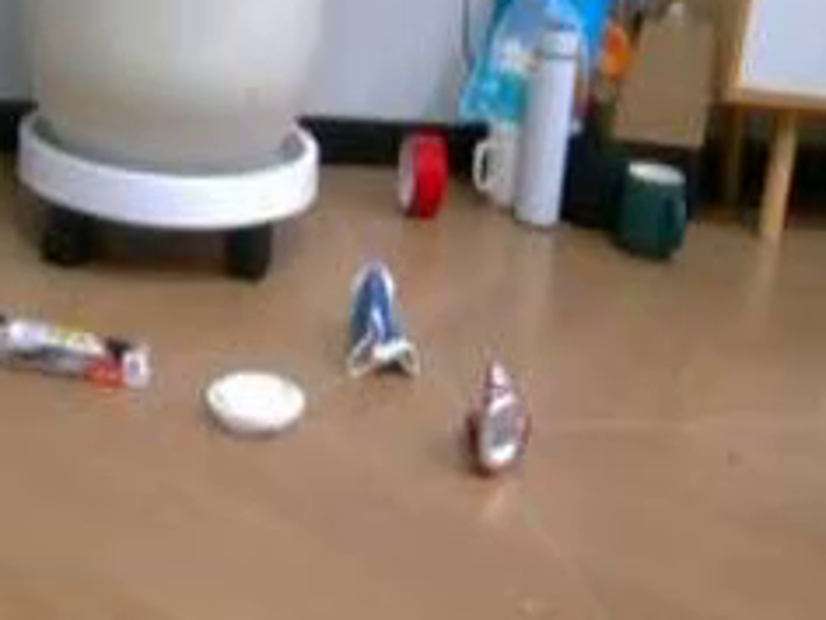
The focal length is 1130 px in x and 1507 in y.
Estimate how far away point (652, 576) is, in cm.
90.6
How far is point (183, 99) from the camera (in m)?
1.273
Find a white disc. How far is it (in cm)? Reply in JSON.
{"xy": [253, 404], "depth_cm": 104.8}
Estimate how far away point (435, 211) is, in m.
1.638
